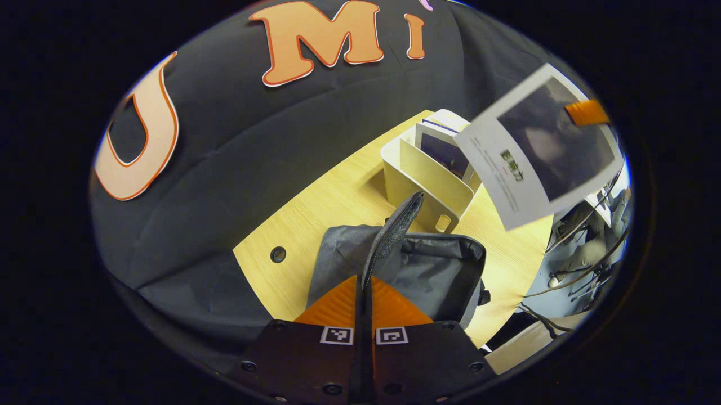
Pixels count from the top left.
Prompt: Camera-to-bag seen at (x=417, y=270) range?
[1] 256 millimeters [2] 726 millimeters [3] 362 millimeters [4] 512 millimeters
Response: [3]

Prompt: Where along the depth axis is point (x=226, y=228), counting from the camera?
[1] 211 millimeters [2] 410 millimeters [3] 796 millimeters
Response: [2]

Prompt: Depth reading at point (x=274, y=83)?
[1] 247 millimeters [2] 374 millimeters [3] 568 millimeters [4] 163 millimeters
Response: [1]

Prompt: Which is nearer to the camera, would you say: point (x=358, y=119) or point (x=250, y=170)?
[1] point (x=358, y=119) [2] point (x=250, y=170)
Response: [2]

